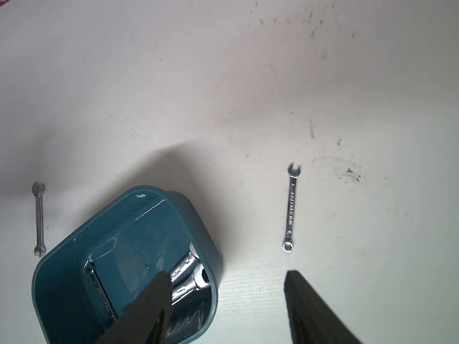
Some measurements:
**Question:** Find the left/right offset of the small wrench at (293, 173) relative to the tips of the gripper.
[A] left 8.0 cm
[B] right 8.0 cm
**Answer:** [B] right 8.0 cm

**Question:** Please estimate how far the small wrench at (293, 173) lies ahead of the gripper tips along its pointing axis.
[A] 7.3 cm
[B] 1.7 cm
[C] 3.6 cm
[D] 14.9 cm
**Answer:** [D] 14.9 cm

